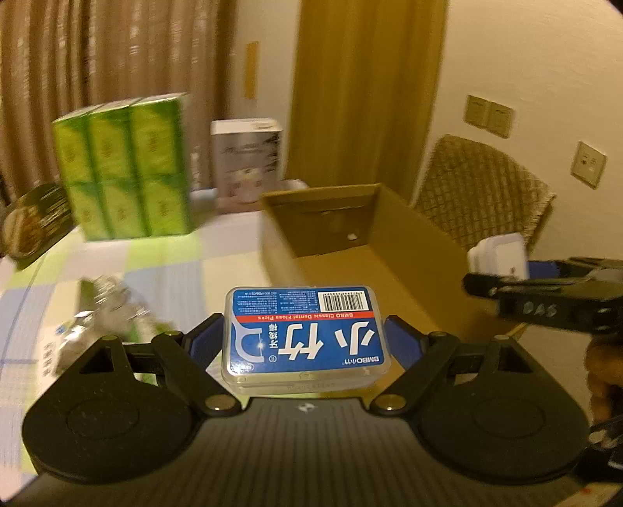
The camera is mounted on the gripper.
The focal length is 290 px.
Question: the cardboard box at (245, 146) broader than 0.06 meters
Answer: Yes.

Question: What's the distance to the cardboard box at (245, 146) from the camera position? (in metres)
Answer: The camera is 0.532 meters from the cardboard box at (245, 146).

